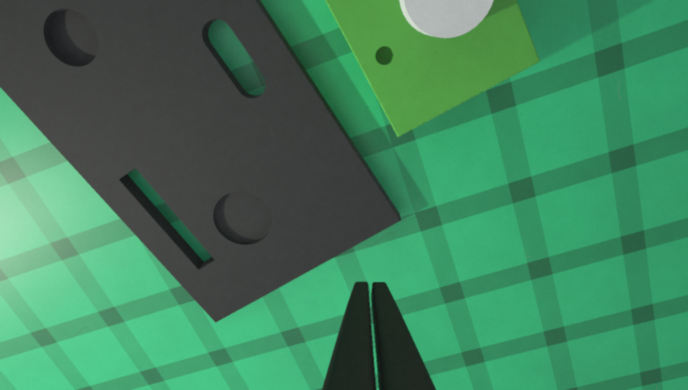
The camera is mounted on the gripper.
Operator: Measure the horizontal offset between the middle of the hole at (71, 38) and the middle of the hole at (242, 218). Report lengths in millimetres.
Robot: 113
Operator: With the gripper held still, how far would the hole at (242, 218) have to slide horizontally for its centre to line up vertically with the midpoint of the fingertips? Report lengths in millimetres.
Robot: 70
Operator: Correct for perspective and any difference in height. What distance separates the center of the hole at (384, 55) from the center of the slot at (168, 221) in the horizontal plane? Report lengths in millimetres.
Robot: 139
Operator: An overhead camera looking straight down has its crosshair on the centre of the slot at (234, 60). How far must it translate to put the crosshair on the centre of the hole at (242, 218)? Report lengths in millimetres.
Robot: 80
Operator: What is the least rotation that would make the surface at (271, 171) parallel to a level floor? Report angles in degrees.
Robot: 0
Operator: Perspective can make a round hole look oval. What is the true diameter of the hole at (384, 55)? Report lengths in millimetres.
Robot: 7
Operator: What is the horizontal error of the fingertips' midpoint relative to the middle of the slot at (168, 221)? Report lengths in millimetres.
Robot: 108
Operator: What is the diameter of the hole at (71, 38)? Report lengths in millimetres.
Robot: 25
